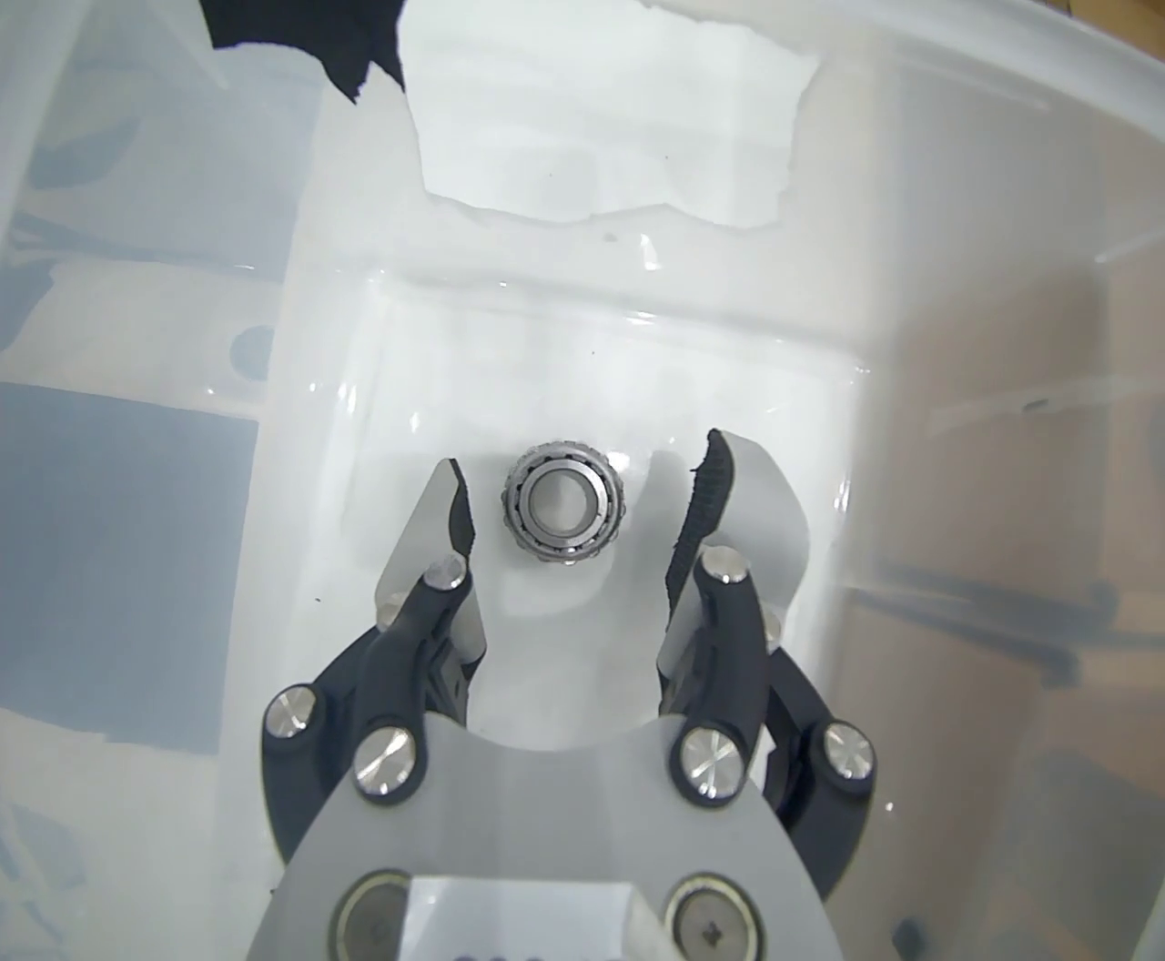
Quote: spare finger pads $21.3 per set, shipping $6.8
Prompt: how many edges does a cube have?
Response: 12

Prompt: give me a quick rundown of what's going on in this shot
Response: A grey and black two-finger gripper is open over a glossy white container. A metal roller bearing lies on the bottom between its fingers. There's a ragged-edged white patch and a torn-looking black piece toward the top of the view.

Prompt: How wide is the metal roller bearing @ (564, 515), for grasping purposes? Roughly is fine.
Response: Around 3 centimetres

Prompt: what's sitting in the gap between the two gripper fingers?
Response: A round metal roller bearing is on the white surface between the fingers.

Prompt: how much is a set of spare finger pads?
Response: $21.3

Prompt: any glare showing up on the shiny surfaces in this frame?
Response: Yes, small bright highlights

